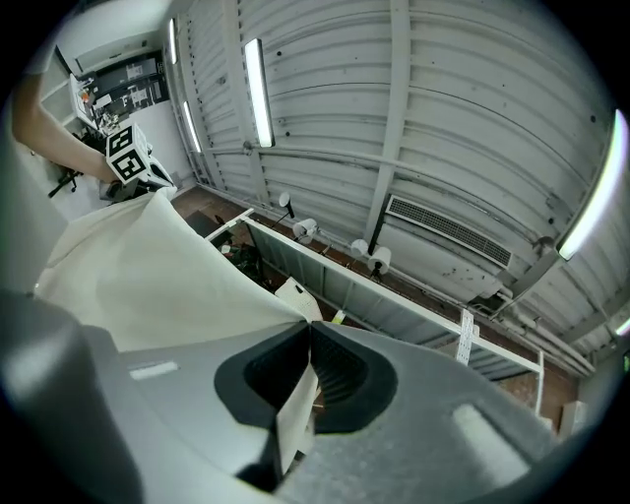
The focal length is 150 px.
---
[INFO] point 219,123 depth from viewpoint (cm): 209
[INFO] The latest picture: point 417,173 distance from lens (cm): 108
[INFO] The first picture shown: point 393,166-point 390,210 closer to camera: point 393,166
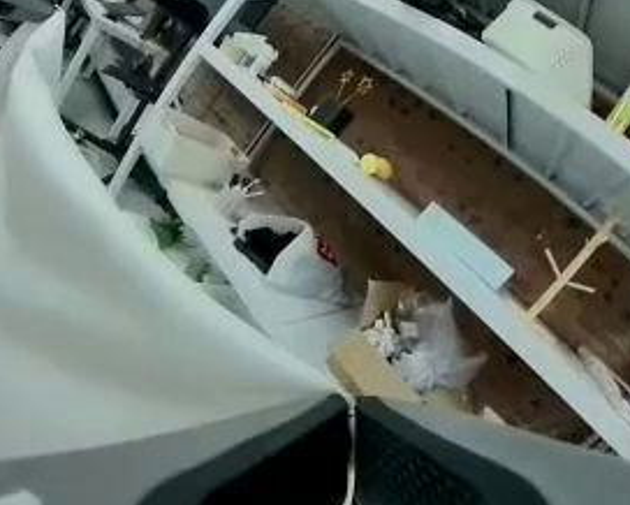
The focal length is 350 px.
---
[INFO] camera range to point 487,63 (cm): 65
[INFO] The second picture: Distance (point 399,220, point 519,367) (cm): 87
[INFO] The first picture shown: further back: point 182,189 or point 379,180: point 182,189
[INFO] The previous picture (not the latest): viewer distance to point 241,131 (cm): 168
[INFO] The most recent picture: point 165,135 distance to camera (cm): 109
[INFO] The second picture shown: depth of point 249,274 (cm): 100
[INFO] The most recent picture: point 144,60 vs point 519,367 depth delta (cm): 57
